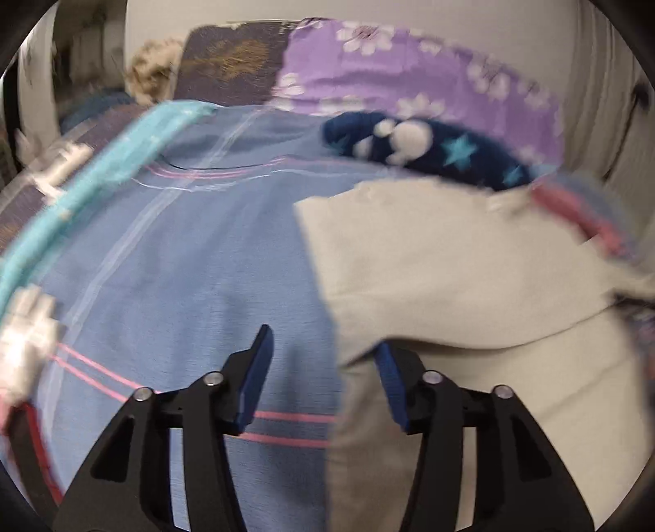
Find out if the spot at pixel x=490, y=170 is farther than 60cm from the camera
nope
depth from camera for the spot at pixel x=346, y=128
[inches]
It's roughly 15.0in from the lens.
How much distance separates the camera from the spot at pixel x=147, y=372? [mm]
I'd estimate 130mm.
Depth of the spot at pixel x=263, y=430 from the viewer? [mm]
109mm or so.
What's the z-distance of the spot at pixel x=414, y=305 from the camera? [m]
It's 0.158m away.
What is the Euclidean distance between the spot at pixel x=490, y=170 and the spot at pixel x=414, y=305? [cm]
That's roughly 29.6cm.
